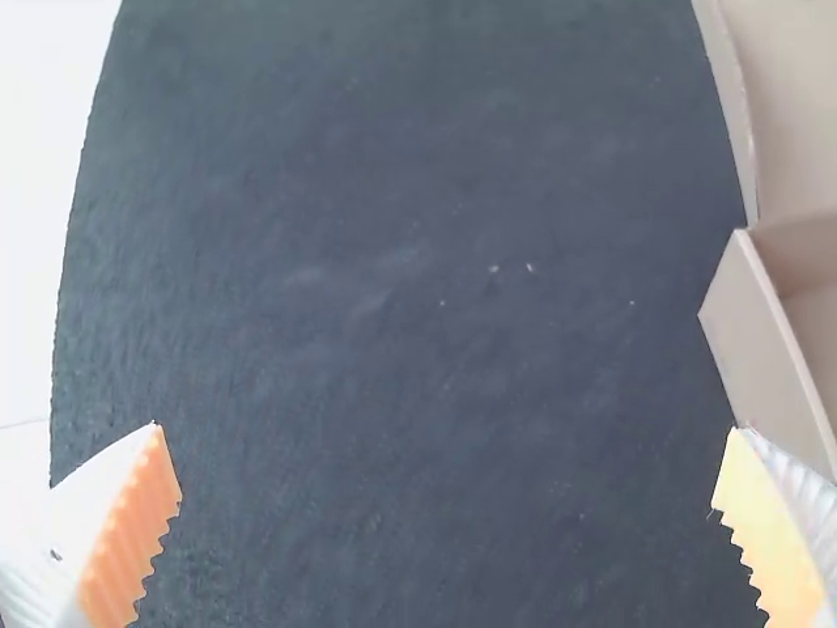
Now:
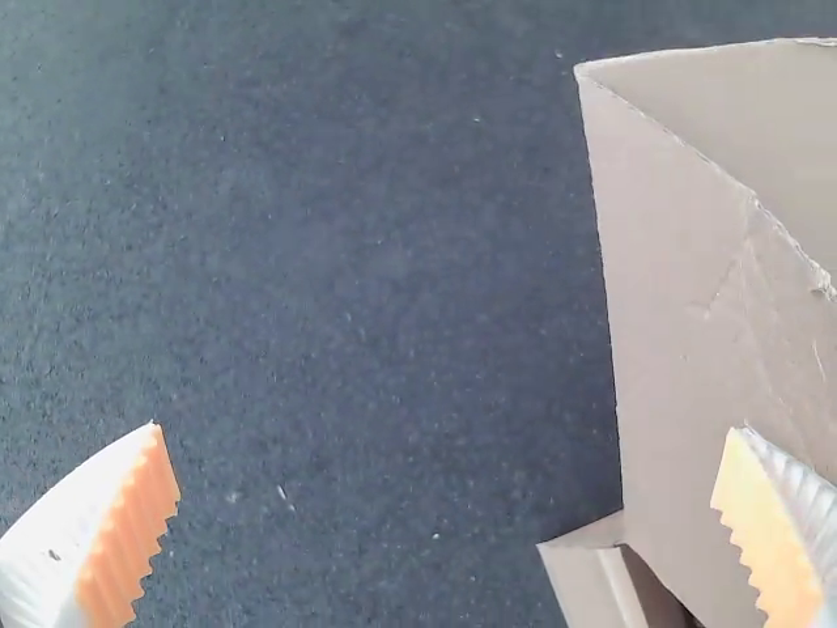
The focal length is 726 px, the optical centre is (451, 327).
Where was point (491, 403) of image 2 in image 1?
[669, 228]
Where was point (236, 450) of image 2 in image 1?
[499, 240]
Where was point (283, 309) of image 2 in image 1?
[536, 166]
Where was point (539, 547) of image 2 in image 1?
[700, 314]
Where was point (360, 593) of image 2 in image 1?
[578, 332]
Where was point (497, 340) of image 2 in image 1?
[673, 195]
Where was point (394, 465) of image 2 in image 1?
[606, 256]
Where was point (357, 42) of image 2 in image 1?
[578, 33]
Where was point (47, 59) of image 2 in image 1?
[349, 20]
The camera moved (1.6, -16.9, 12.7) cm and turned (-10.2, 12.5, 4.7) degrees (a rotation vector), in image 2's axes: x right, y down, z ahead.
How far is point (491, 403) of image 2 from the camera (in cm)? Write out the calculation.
Match in image 1: (669, 228)
Lens distortion: too large to triangulate
Depth: about 28.5 cm
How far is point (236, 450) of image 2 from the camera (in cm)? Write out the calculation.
Match in image 1: (499, 240)
Lens distortion: too large to triangulate
Depth: about 26.9 cm
